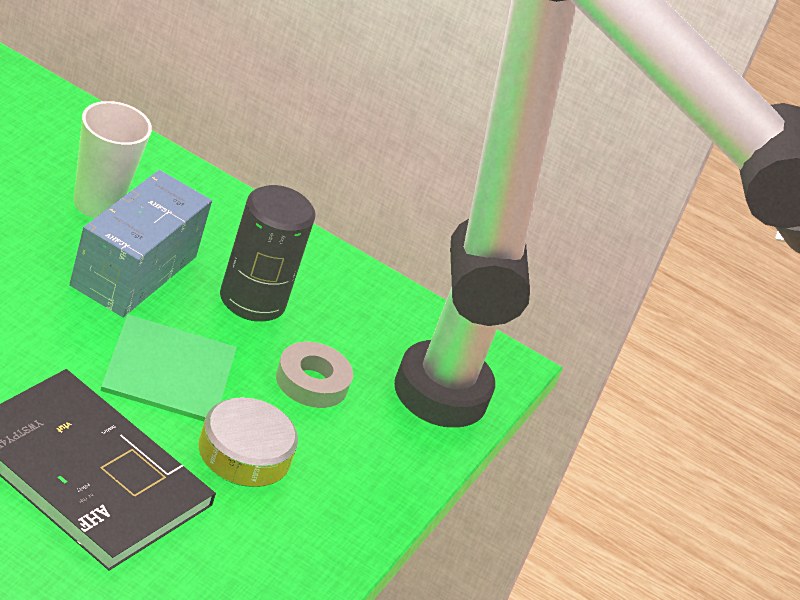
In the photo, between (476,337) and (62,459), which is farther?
(476,337)

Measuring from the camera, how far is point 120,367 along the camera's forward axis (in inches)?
80.43

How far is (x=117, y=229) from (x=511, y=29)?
444 mm

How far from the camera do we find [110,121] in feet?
7.198

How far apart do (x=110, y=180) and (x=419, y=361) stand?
348 millimetres

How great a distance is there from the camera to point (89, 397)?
1986mm

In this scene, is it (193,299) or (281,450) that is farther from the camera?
(193,299)

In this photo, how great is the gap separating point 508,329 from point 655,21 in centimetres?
75.1

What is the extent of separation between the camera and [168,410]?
2.025 metres

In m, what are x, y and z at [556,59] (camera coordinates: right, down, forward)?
(0.131, -0.201, 1.876)

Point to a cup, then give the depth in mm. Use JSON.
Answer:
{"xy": [108, 154], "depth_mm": 2145}

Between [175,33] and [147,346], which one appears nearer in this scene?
[147,346]

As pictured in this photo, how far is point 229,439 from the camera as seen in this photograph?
1968 millimetres

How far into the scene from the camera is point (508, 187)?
6.412ft

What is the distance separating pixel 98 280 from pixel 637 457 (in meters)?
1.246

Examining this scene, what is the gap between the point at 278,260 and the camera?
210.1 cm

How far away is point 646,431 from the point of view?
320.1 cm

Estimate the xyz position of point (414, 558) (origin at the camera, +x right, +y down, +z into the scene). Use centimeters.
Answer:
(1.8, 31.5, 273.3)
